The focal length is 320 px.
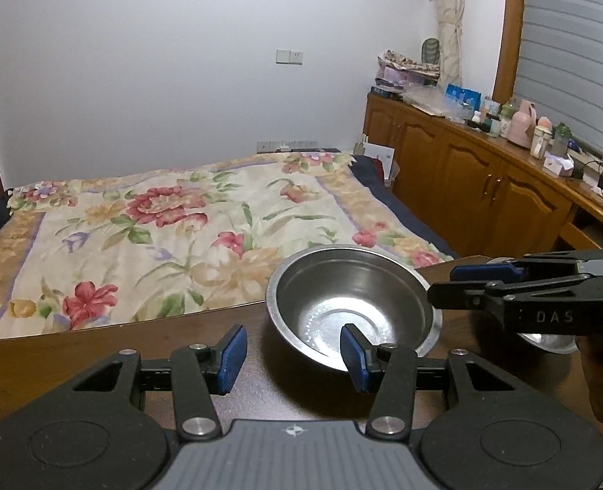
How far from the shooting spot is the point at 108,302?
584 millimetres

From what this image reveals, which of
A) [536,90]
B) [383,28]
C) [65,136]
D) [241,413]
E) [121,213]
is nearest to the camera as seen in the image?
[241,413]

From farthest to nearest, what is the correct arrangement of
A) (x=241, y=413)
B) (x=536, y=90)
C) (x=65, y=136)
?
(x=65, y=136) > (x=536, y=90) > (x=241, y=413)

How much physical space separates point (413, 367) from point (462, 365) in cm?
1.6

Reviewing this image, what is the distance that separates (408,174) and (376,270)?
1.69 metres

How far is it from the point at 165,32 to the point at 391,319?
184.8cm

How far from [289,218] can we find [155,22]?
142.1 cm

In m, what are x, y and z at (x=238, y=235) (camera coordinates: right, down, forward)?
(-0.166, -0.026, 0.841)

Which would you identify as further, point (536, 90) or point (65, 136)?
point (65, 136)

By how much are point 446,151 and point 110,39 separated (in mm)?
1886

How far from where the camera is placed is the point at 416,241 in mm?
892

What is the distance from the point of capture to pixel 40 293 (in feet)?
1.79

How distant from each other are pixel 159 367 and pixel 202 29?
6.220ft

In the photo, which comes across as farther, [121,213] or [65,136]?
[65,136]

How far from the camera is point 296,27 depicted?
1.61 meters

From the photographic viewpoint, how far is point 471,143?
4.263ft

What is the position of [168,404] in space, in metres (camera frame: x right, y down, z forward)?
(-0.089, 0.106, 0.184)

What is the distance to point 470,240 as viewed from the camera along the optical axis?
55.19 inches

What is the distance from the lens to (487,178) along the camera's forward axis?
4.099 ft

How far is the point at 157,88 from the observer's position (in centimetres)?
153.1

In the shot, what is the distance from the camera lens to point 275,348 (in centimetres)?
23.4

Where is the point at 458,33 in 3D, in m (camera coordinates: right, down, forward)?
(0.981, -1.332, 1.515)

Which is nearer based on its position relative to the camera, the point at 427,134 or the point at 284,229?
the point at 284,229
